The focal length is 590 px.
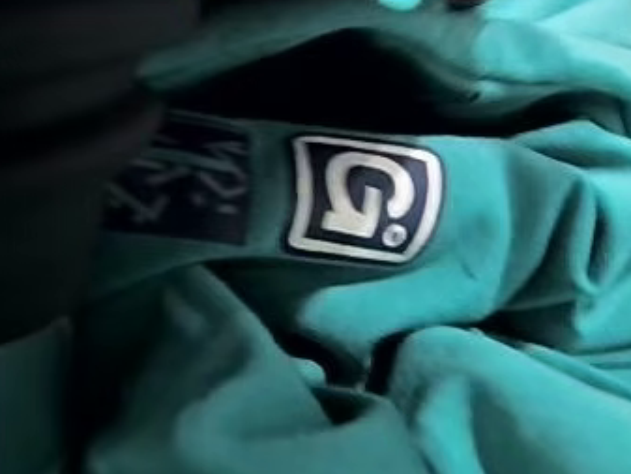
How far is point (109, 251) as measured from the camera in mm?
73

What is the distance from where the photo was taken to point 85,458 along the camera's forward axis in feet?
0.234

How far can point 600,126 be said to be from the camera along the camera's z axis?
112mm

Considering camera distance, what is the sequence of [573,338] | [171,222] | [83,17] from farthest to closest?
[573,338]
[171,222]
[83,17]

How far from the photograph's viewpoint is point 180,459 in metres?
0.068

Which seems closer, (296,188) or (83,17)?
(83,17)

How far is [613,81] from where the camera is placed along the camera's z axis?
11.1 cm

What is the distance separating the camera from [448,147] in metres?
0.090

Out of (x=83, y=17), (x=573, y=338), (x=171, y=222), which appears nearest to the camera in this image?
(x=83, y=17)

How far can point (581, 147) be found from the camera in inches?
4.25

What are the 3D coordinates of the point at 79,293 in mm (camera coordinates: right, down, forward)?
(-26, 6, 64)

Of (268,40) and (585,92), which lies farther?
(585,92)

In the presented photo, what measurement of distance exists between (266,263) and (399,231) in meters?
0.020

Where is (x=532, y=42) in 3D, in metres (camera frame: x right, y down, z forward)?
(0.037, -0.033, 0.105)

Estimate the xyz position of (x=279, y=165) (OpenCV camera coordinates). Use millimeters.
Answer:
(-5, -9, 79)

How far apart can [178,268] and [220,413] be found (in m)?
0.019

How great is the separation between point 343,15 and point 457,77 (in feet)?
0.094

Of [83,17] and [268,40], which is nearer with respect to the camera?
[83,17]

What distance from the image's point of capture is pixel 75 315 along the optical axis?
67 mm

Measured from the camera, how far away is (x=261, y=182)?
77mm

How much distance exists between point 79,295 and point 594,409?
0.070 metres
